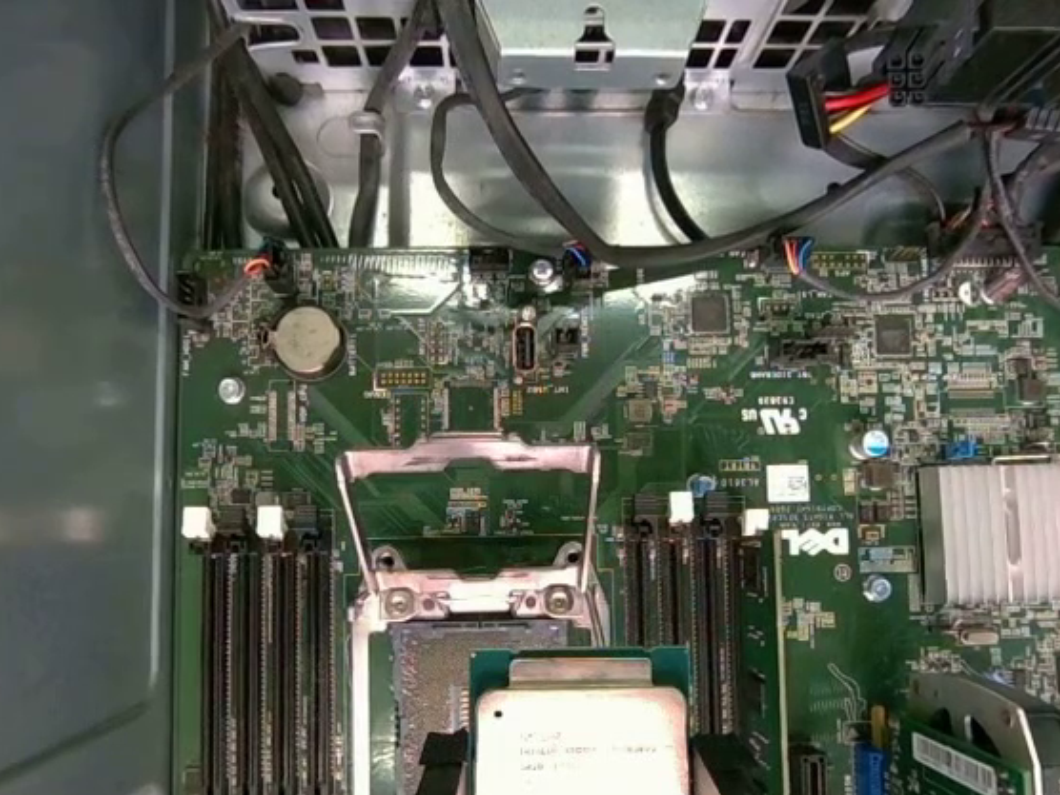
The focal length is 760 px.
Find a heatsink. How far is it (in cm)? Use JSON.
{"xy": [1003, 532], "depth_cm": 22.0}
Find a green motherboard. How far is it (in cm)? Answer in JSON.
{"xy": [689, 410], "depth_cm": 23.2}
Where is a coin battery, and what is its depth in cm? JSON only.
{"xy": [304, 340], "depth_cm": 22.5}
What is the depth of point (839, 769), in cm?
22.5
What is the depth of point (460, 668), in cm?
21.9
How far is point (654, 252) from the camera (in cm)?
22.6
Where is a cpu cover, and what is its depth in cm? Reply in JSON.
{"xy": [468, 450], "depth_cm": 22.5}
